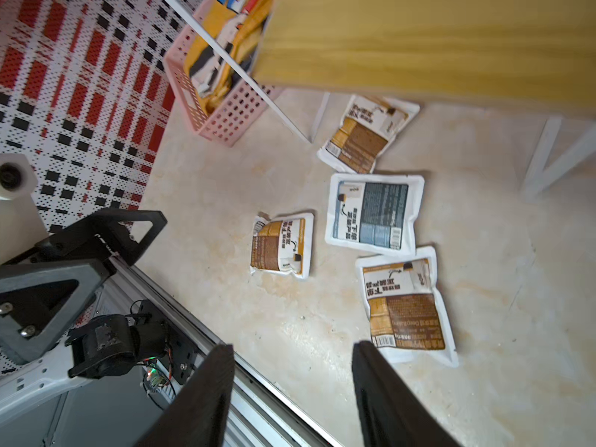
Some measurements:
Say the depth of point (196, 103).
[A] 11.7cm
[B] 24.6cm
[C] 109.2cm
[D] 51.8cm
D
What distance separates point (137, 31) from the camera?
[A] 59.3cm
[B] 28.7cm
A
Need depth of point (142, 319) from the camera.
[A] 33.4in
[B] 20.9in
B
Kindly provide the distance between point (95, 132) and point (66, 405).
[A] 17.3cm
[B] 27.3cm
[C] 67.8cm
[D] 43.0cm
C
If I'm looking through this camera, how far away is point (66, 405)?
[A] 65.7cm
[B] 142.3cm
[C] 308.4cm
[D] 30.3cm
A
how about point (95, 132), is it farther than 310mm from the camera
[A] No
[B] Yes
B
